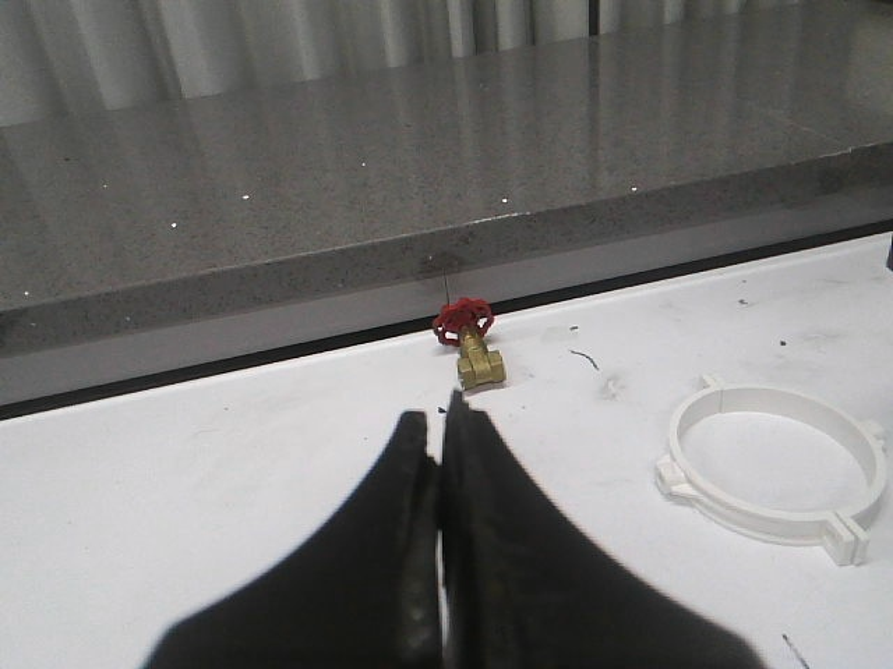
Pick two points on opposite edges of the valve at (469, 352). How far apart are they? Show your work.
Physical size: about 7.2 cm
Endpoints: (457, 299), (477, 385)
Apparent size = sqrt((477 - 457)^2 + (385 - 299)^2) = 88 px
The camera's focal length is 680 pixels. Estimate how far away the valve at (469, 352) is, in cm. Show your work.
Distance from the camera = focal length * physical size / apparent size = 680 * 7.2 / 88 = 55.6 cm
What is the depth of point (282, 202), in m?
0.65
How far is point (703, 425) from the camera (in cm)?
47.0
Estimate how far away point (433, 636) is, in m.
0.07
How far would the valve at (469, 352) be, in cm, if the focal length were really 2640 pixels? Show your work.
Distance from the camera = focal length * physical size / apparent size = 2640 * 7.2 / 88 = 216.0 cm
